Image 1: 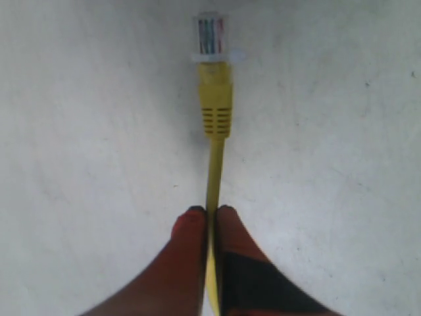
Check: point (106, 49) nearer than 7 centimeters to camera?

no

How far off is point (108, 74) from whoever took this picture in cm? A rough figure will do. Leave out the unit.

15

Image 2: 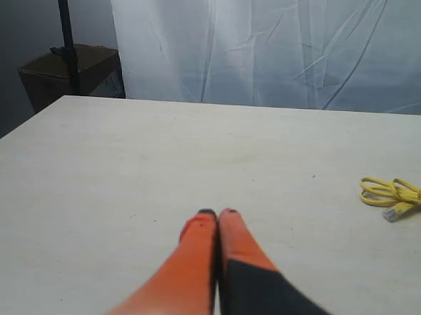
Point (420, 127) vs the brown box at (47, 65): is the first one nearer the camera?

yes

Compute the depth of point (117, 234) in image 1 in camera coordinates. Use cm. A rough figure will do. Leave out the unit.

17

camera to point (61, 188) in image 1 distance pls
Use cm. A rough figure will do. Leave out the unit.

17

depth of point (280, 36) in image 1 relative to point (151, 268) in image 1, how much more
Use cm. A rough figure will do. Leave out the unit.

6

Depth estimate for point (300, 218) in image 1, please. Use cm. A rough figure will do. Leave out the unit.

16

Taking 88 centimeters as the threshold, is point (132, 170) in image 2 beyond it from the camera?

no

